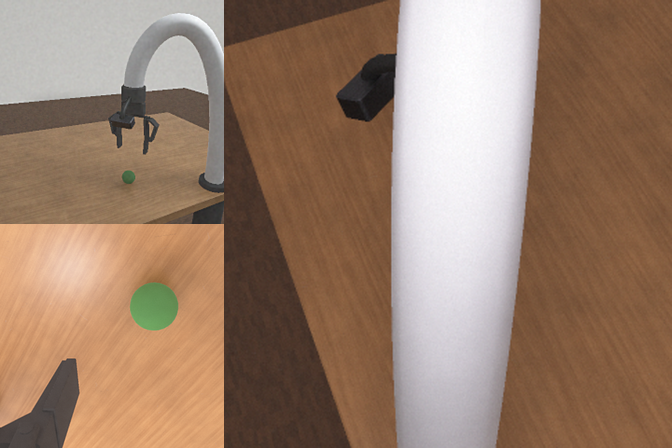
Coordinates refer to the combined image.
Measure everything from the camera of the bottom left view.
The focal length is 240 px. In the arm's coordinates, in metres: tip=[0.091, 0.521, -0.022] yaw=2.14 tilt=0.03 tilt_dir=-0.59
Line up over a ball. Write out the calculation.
Ball: pixel (153, 306)
Spot straight below the gripper: (149, 320)
Offset right in the picture ≈ 0.004 m
Offset up in the picture ≈ 0.013 m
Picture right, in the arm's axes = (cos(yaw), sin(yaw)) = (cos(2.14), sin(2.14)) = (-0.539, 0.842)
Picture up, in the arm's axes = (-sin(yaw), cos(yaw)) = (-0.842, -0.539)
Move = offset right · picture right + offset up · picture up = 0.004 · (-0.539, 0.842) + 0.013 · (-0.842, -0.539) = (-0.013, -0.004) m
Target = tip + move = (0.091, 0.521) + (-0.013, -0.004) = (0.078, 0.517) m
Distance to move = √((-0.013)² + (-0.004)²) = 0.014 m
Lined up to begin with (within 0.02 m)? 0.014 < 0.02, so yes
